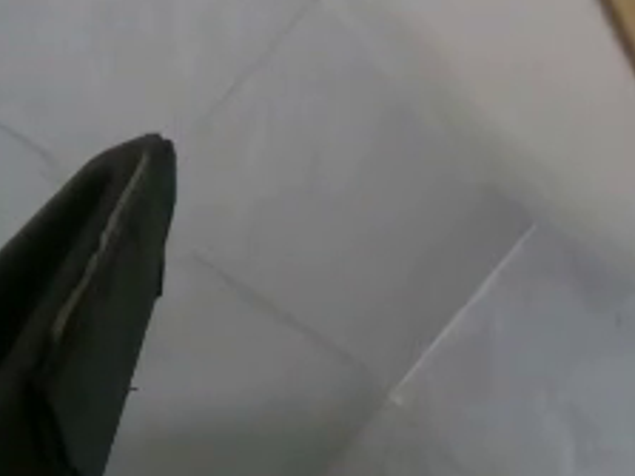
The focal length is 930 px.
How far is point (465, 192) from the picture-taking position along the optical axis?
2.809 feet

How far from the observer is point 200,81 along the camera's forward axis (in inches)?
26.14

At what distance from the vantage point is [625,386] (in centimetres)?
82.2

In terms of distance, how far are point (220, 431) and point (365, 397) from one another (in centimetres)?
15.3

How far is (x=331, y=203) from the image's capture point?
2.569 feet

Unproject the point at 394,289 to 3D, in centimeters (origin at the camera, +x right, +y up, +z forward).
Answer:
(7.4, -4.7, 87.5)

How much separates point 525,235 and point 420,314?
0.447 feet

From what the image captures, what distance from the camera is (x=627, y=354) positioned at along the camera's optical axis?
0.83 metres

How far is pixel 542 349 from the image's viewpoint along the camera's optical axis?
34.88 inches

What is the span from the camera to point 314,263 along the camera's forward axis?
2.652 ft

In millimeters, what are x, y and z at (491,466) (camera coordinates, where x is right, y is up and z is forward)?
(163, -212, 868)

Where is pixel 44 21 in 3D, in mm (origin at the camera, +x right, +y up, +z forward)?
(-164, 133, 591)

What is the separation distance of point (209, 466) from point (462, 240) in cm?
30.7

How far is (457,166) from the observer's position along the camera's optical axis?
0.83 meters

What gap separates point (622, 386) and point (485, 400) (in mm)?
137

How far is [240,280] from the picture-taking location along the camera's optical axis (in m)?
0.78

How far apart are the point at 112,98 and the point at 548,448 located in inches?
19.34

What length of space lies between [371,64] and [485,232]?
0.25 metres
